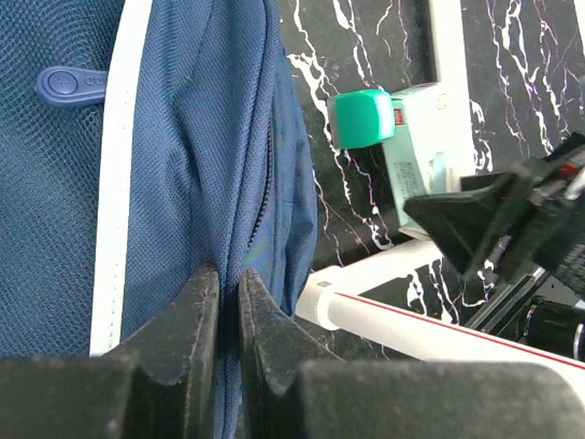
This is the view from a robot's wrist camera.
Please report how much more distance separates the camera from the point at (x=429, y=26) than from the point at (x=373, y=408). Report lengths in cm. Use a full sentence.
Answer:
The depth offset of the point at (x=429, y=26) relative to the point at (x=373, y=408) is 41.4 cm.
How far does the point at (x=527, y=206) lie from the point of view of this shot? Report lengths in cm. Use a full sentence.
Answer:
In camera coordinates, the point at (x=527, y=206) has a depth of 30.3 cm.
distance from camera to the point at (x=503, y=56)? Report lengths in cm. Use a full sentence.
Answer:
The z-distance from the camera to the point at (x=503, y=56) is 51.7 cm.
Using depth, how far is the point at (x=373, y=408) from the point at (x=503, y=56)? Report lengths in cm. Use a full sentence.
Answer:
The actual distance between the point at (x=373, y=408) and the point at (x=503, y=56) is close to 56.1 cm.
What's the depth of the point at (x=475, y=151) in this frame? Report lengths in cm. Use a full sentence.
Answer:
The point at (x=475, y=151) is at a depth of 50.4 cm.
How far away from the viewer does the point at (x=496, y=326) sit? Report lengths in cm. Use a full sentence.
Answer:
The depth of the point at (x=496, y=326) is 55.2 cm.
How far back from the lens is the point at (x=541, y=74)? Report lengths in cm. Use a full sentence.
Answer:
The point at (x=541, y=74) sits 56.1 cm from the camera.
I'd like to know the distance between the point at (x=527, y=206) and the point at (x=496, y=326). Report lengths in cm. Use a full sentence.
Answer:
From the point at (x=527, y=206) to the point at (x=496, y=326) it is 29.3 cm.
